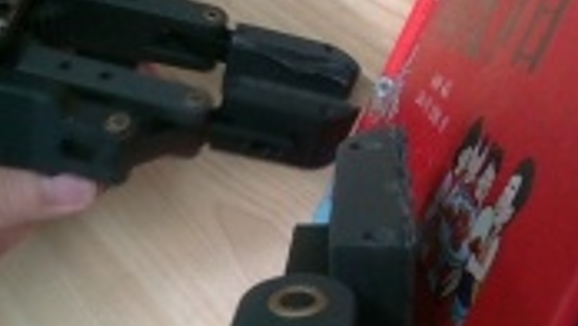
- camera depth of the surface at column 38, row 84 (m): 0.175
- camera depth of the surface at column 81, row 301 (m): 0.310
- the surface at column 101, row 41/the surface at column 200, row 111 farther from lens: surface at column 101, row 41
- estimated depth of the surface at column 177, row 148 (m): 0.199
